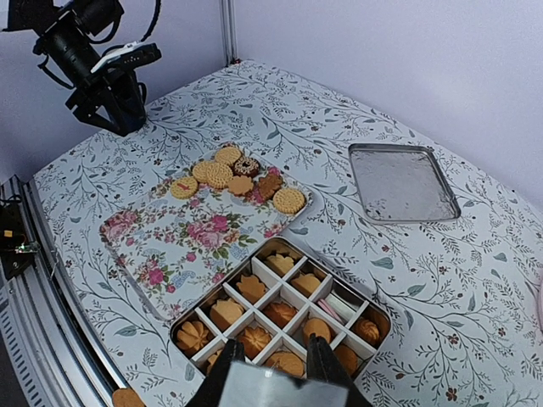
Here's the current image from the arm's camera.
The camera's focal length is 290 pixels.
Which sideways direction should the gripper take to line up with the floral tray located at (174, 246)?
left
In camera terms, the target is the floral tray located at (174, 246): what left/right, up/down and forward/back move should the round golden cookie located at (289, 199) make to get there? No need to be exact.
left 17 cm; down 7 cm; back 4 cm
